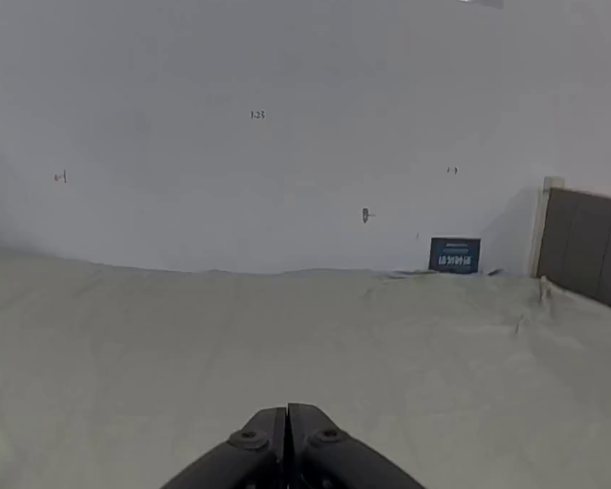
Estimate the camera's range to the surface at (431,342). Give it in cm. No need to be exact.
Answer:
75 cm.
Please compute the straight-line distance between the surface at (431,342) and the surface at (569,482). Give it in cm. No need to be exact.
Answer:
40 cm.
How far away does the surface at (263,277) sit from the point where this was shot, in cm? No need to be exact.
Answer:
114 cm.
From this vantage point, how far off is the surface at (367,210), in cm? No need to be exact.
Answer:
123 cm.
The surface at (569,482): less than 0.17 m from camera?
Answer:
No.
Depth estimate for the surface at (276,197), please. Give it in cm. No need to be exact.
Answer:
120 cm.
